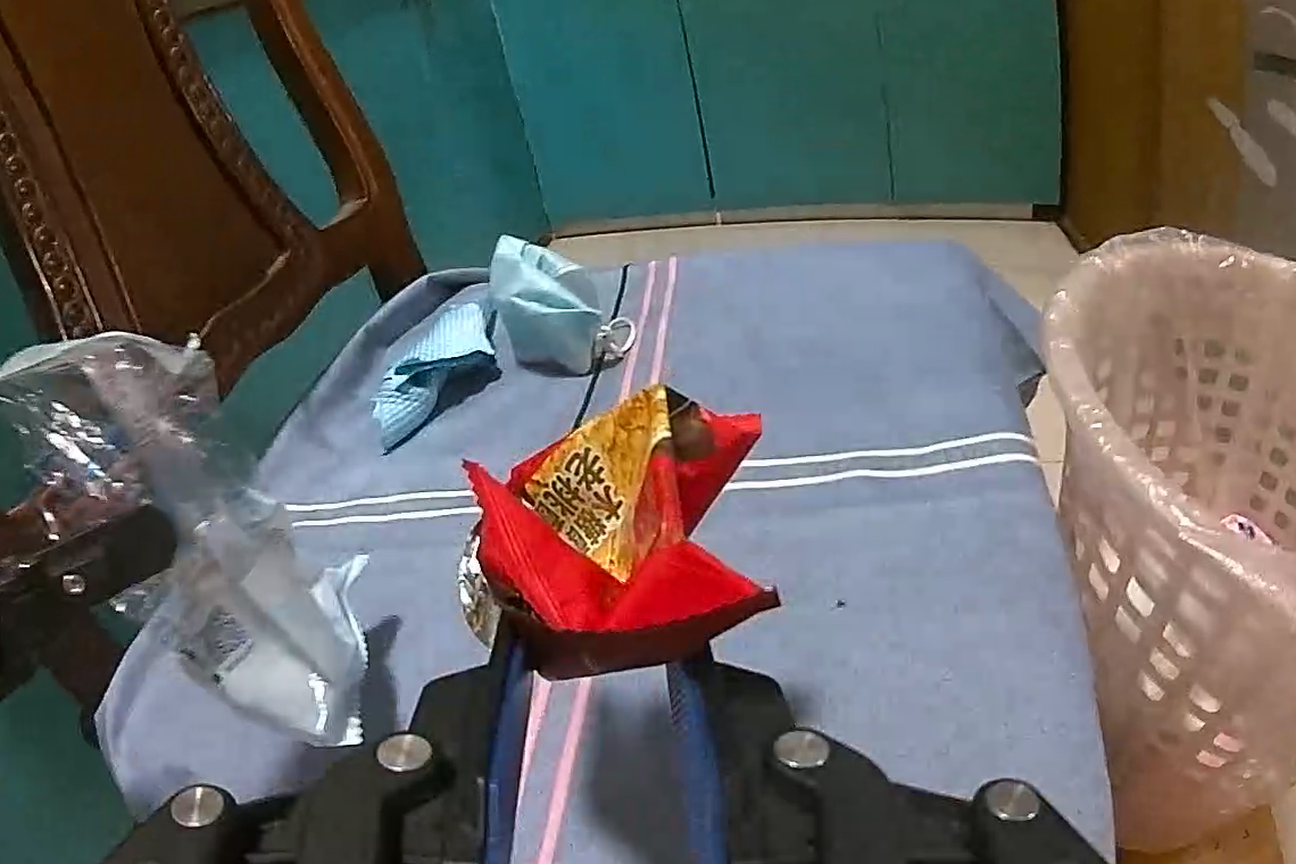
(1) Stretching a string straight from the camera to each, which of the red wrapper or the blue face mask needs less string? Return JSON.
Solution: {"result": "the red wrapper"}
(2) Suppose the blue face mask and the red wrapper were aligned directly in front of the lens, one behind the other. Which would hide the other, the red wrapper or the blue face mask? Return JSON.
Solution: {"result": "the red wrapper"}
